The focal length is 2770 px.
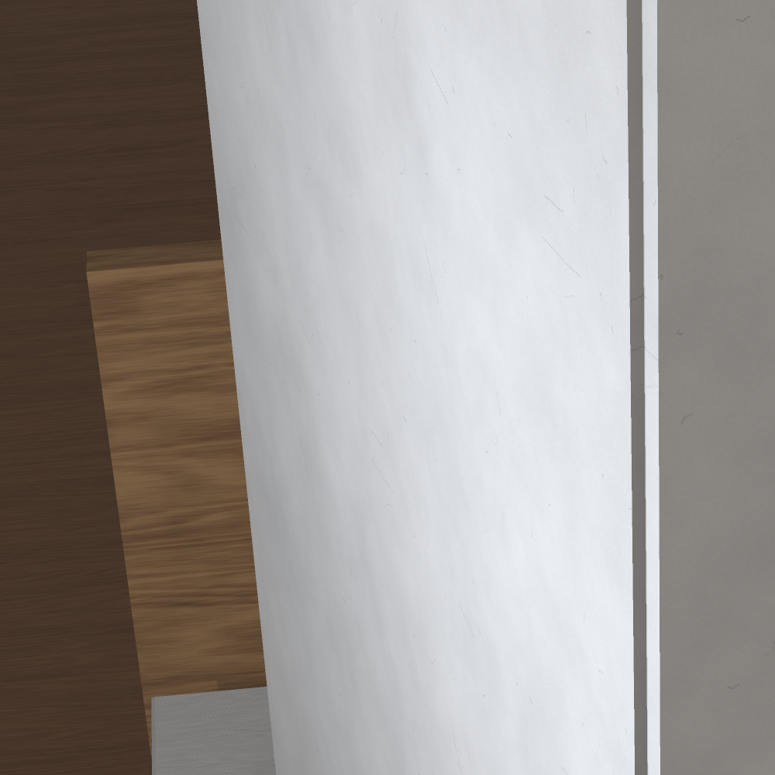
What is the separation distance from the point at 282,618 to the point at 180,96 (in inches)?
104.52

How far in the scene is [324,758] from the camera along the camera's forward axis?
3.811 feet

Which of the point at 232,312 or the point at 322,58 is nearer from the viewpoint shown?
the point at 322,58

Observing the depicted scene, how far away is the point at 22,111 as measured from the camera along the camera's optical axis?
12.389 ft

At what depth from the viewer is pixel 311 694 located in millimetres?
1158

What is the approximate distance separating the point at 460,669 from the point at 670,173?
30.5 cm

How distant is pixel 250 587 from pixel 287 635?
25.9 centimetres

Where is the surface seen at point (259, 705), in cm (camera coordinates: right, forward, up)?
(-6.3, 137.2, -15.7)

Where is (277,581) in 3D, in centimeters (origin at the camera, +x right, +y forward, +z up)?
(-4.7, 118.1, -8.3)

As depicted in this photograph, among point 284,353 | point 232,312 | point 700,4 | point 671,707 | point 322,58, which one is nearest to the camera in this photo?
point 700,4

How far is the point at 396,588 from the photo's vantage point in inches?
37.54

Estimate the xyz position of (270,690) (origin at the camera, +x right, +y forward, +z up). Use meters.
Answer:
(-0.053, 1.262, -0.138)

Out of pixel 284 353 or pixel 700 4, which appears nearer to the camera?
pixel 700 4

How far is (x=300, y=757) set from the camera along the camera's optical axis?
1220mm

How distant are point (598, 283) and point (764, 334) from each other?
42 mm

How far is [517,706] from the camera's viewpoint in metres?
0.824

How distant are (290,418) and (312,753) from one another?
0.182m

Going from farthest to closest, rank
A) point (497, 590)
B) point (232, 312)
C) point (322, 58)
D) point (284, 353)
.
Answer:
point (232, 312) > point (284, 353) > point (322, 58) > point (497, 590)

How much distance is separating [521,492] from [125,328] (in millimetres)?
611

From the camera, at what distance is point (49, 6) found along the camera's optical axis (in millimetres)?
4057

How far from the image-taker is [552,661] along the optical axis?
2.543ft

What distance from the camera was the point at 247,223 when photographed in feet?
3.534
